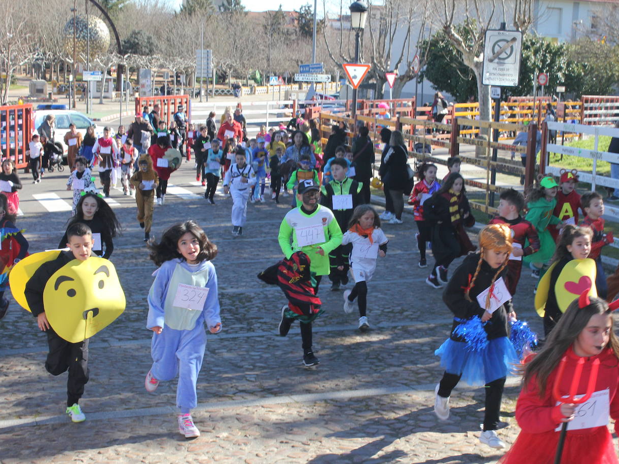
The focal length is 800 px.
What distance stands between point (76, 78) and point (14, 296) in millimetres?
75954

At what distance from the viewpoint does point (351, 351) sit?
7.53m

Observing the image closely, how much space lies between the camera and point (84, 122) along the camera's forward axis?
26326 millimetres

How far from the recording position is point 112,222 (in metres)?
7.97

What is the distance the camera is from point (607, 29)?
42.5m

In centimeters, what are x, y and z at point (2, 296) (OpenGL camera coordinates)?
(-308, -64, -799)

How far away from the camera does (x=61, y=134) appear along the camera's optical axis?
82.3 ft

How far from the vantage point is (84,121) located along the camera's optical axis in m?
26.3

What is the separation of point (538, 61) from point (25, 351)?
34749 mm

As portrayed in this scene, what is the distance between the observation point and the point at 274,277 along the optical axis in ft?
23.9

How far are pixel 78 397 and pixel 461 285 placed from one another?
9.31ft

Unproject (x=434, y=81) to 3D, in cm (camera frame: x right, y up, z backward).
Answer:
(670, 804, -4270)

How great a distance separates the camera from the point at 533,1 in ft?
96.5

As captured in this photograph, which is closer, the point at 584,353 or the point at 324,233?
the point at 584,353

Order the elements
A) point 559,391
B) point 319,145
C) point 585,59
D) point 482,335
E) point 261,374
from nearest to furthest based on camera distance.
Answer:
point 559,391, point 482,335, point 261,374, point 319,145, point 585,59

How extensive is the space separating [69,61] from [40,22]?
392cm

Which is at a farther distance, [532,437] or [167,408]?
[167,408]

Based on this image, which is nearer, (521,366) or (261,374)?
(521,366)

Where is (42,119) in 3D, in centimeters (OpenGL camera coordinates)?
(-867, 366, -2580)

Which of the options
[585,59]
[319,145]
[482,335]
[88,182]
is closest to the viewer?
[482,335]

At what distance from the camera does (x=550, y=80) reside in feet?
130

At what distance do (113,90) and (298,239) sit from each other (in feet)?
248

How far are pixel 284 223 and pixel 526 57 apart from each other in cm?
3246
